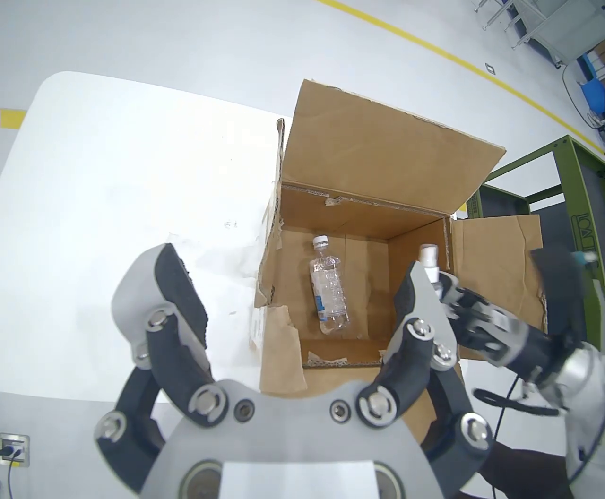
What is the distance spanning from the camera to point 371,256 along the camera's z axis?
50.7cm

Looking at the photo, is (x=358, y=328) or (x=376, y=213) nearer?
(x=376, y=213)

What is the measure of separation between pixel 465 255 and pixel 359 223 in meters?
0.18

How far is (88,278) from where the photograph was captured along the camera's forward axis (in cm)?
35.7

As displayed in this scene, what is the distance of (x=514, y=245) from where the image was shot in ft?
1.09

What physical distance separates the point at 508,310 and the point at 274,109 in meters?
1.34

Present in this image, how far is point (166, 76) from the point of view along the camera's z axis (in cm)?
109.0

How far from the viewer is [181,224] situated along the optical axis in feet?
1.36

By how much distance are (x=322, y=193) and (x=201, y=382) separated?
0.989 feet

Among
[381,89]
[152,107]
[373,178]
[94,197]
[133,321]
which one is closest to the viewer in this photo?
[133,321]

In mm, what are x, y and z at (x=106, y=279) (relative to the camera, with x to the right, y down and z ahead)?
(-315, 46, 364)

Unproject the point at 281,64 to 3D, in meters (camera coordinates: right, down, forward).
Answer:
(-0.078, -1.131, 1.313)

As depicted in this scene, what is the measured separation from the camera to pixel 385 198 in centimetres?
34.7

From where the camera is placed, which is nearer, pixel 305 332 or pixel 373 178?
pixel 373 178

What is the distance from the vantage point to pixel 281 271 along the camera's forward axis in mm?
444

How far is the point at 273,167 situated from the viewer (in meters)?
0.48

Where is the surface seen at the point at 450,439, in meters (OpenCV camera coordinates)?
(0.046, 0.056, 0.062)

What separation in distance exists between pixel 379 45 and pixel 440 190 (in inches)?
78.61

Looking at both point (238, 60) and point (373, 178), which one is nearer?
point (373, 178)

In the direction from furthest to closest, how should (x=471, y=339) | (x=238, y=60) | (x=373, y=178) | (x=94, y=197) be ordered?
(x=238, y=60)
(x=94, y=197)
(x=373, y=178)
(x=471, y=339)

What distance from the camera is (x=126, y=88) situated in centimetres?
42.8

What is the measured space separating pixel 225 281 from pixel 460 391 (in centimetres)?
39.0

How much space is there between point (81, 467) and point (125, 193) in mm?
572
